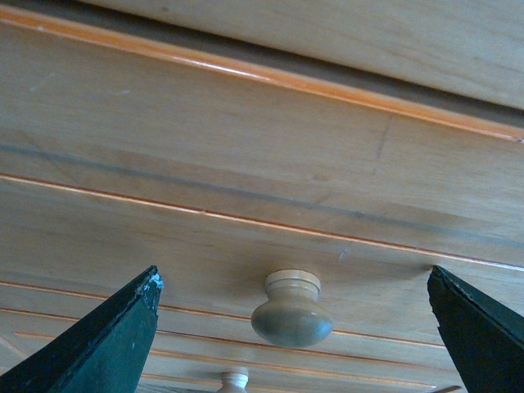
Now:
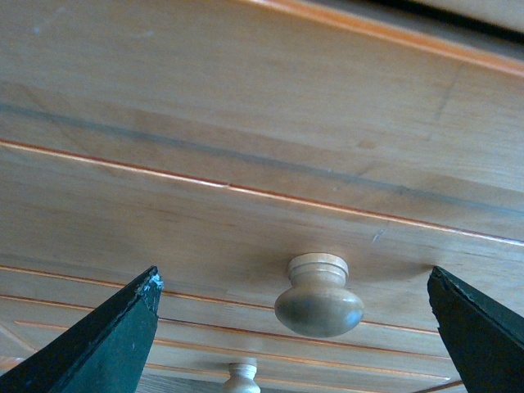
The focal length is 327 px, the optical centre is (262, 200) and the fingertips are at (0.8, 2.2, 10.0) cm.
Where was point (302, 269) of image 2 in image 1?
[276, 284]
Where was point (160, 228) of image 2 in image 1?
[147, 248]
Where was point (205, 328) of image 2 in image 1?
[196, 339]
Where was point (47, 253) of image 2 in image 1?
[43, 270]
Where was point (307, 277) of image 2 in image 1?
[280, 292]
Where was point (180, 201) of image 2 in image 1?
[162, 224]
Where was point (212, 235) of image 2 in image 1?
[194, 254]
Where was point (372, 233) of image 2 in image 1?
[337, 252]
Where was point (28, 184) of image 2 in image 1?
[24, 210]
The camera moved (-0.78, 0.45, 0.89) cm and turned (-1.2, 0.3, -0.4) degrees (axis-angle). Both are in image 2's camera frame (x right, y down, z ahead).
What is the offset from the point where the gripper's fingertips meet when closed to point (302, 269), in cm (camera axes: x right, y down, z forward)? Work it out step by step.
In image 1: (276, 284)
Lens distortion: small
With the camera's turn undone = (276, 284) rotated by (1.2, -0.3, 0.4) degrees = (274, 277)
Disparity in x = 274 − 302 = -28 px
Pixels from centre = 274 − 262 = 12 px
Depth = (focal length × move right − pixels from centre × move ahead) ÷ disparity = (327 × (-0.78) − 12 × 0.89) ÷ (-28) = (-255.06 − 10.68) ÷ (-28) = -265.74 ÷ (-28) = 9.5 cm
Right of the camera = (x − centre x) × depth ÷ focal length = (302 − 262) × 9.5 ÷ 327 = 1.2 cm
Down from the camera = (y − centre y) × depth ÷ focal length = (269 − 200) × 9.5 ÷ 327 = 2.0 cm
From the fingertips = (right, down, depth) − fingertips = (1.2, 2.0, 9.5) − (0.8, 2.2, 10.0) = (0.4, -0.2, -0.5) cm
Between the fingers? yes
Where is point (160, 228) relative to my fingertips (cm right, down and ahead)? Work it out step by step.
In image 1: (147, 248)
Lens distortion: small, but there's too little parallax to triangulate reliably
Depth ≈ 9.2 cm
Right of the camera = (x − centre x) × depth ÷ focal length = (160 − 262) × 9.2 ÷ 327 = -2.9 cm
Down from the camera = (y − centre y) × depth ÷ focal length = (228 − 200) × 9.2 ÷ 327 = 0.8 cm
From the fingertips = (right, down, depth) − fingertips = (-2.9, 0.8, 9.2) − (0.8, 2.2, 10.0) = (-3.7, -1.4, -0.8) cm
Between the fingers? maybe
